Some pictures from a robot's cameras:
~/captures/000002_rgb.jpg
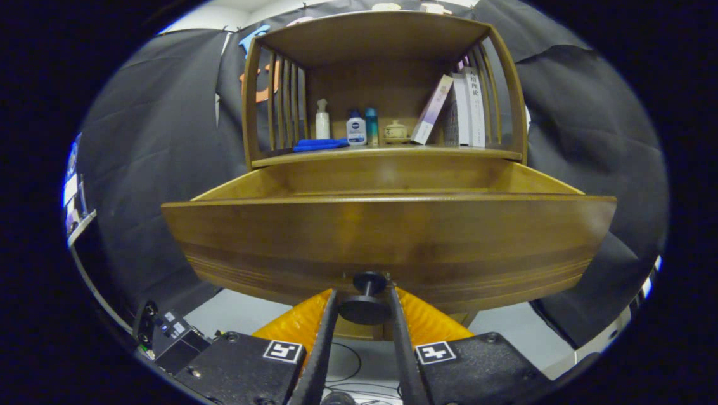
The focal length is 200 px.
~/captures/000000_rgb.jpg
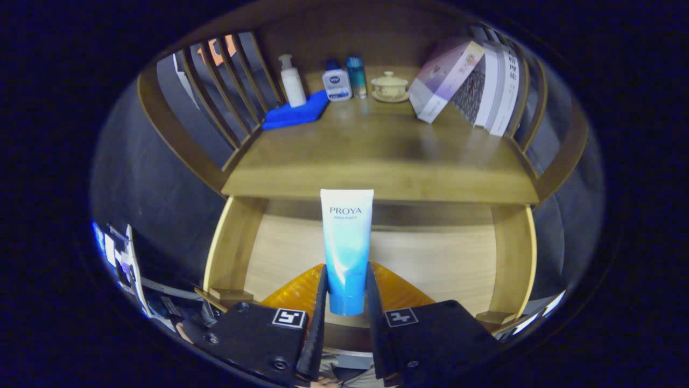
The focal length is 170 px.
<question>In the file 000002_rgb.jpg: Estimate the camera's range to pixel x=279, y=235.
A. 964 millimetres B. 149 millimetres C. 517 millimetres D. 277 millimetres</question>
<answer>B</answer>
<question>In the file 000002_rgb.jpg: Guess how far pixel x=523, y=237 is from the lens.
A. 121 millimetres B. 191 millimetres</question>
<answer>A</answer>
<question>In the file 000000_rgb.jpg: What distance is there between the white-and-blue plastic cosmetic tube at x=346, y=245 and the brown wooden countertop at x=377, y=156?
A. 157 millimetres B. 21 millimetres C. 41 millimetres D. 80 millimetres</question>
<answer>A</answer>
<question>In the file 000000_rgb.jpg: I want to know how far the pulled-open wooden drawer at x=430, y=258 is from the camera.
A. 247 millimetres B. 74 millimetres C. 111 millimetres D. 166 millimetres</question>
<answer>A</answer>
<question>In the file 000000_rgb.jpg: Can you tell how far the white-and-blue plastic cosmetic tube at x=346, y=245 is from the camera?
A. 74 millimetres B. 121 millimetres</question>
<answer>B</answer>
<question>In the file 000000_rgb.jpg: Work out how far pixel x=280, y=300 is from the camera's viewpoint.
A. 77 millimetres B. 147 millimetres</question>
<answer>A</answer>
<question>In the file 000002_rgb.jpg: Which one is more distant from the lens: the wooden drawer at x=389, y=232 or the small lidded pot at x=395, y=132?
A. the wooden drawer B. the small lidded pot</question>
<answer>B</answer>
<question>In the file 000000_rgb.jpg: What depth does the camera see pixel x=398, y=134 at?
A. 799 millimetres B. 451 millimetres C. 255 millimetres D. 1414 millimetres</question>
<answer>C</answer>
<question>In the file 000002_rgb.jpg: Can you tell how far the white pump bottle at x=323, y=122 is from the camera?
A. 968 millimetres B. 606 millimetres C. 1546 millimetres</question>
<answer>B</answer>
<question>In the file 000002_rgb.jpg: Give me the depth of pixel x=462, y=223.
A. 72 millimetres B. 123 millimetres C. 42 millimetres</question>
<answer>B</answer>
